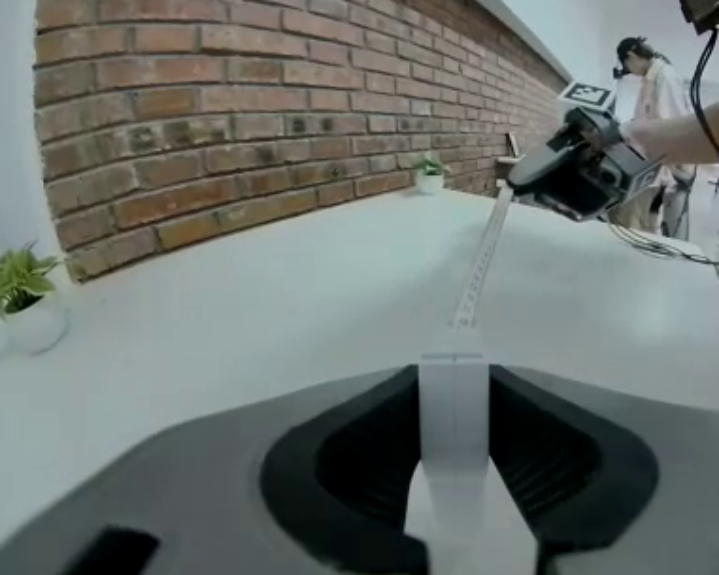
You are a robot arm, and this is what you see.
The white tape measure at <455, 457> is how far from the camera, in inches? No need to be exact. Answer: 4 inches
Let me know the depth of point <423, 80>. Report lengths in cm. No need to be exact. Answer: 76 centimetres
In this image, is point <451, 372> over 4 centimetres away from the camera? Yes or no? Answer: yes
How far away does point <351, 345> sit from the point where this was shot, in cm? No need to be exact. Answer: 22 centimetres
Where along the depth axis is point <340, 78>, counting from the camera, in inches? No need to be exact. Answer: 24 inches
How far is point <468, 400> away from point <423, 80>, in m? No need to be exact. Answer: 0.98 metres
